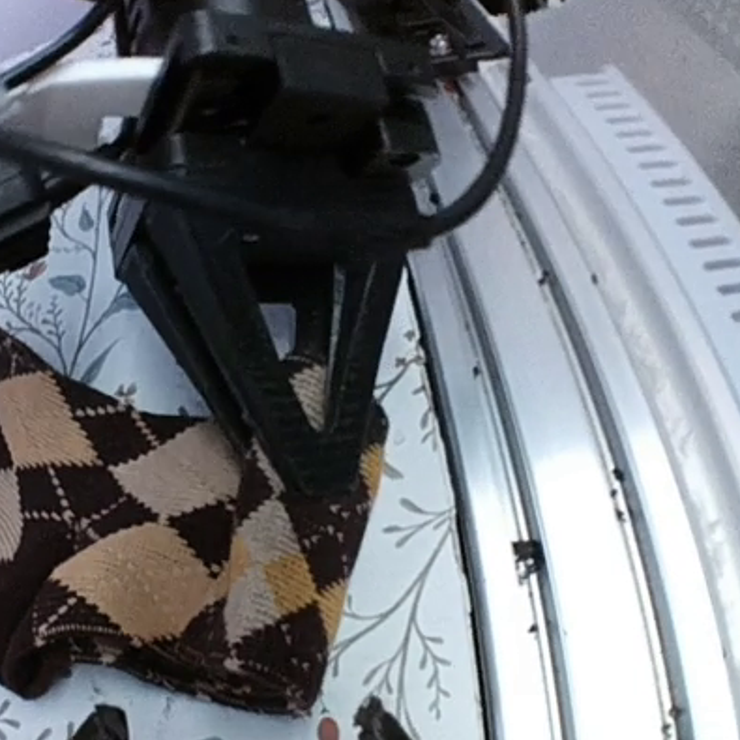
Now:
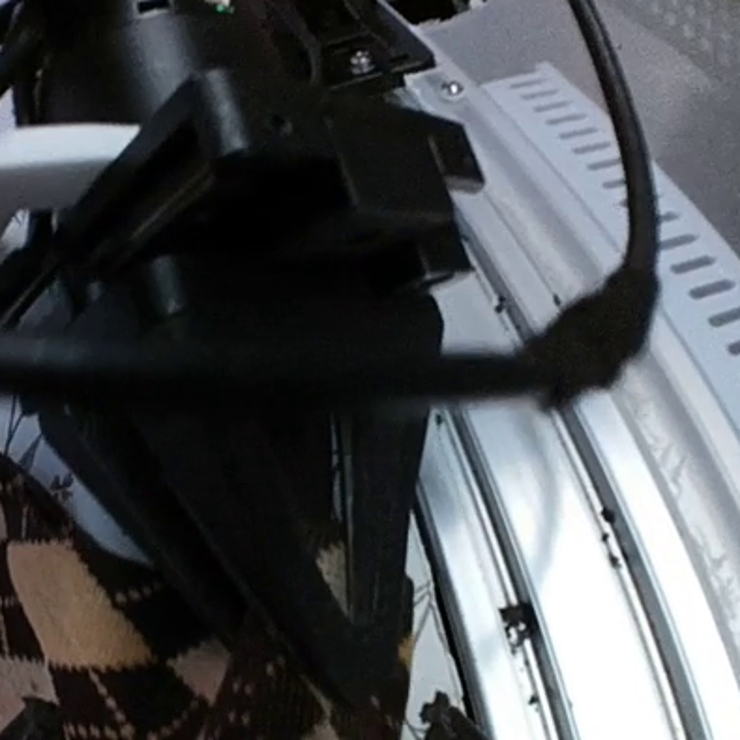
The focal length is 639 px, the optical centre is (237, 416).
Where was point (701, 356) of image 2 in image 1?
[719, 345]
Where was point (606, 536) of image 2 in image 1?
[614, 492]
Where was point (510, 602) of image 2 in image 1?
[522, 538]
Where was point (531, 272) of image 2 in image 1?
[575, 253]
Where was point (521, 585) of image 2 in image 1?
[534, 526]
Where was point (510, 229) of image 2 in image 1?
[560, 211]
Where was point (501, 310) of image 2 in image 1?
[543, 283]
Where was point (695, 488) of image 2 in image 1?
[700, 458]
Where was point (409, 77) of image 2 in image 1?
[483, 64]
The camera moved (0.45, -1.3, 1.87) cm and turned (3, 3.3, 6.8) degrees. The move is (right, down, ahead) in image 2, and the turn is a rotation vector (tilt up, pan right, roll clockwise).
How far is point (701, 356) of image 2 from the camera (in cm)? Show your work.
Same point in image 1: (719, 345)
Lens distortion: too large to triangulate
Estimated depth ≈ 14.5 cm
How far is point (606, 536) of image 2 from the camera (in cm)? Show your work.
Same point in image 1: (614, 492)
Lens distortion: too large to triangulate
Estimated depth ≈ 13.4 cm
